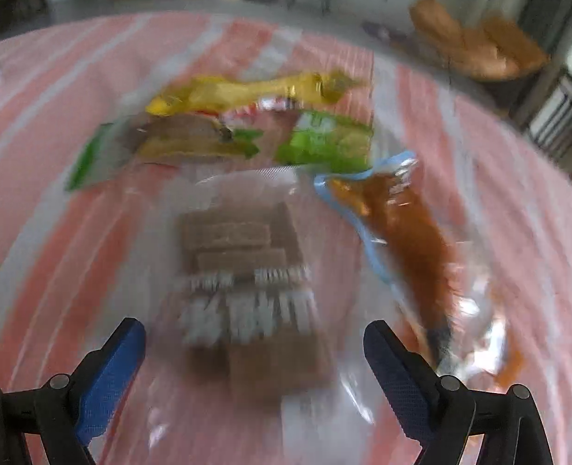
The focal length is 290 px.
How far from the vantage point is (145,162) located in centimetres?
14.9

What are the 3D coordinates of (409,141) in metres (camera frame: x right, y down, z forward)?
(0.097, -0.070, 0.200)

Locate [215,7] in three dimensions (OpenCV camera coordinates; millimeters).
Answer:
(-452, -1661, 1581)

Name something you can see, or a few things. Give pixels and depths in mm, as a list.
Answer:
- green packets (325, 144): 164 mm
- long orange-brown packet (409, 232): 134 mm
- yellow wrapper (255, 90): 167 mm

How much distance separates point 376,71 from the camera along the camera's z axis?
0.833 ft

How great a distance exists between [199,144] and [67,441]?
0.136m

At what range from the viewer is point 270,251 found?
0.135 m

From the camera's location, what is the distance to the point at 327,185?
148 millimetres

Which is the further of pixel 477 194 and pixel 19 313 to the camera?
pixel 477 194

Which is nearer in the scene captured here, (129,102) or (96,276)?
(96,276)

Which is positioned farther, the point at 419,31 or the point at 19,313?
the point at 419,31

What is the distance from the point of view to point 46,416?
0.132 ft

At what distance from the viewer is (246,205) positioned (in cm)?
14.6

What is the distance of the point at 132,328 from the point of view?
9.1 cm

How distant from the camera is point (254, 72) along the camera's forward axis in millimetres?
213

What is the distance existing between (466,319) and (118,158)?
0.225 metres

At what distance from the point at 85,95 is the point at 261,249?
0.664ft

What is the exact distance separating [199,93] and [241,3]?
7.359ft
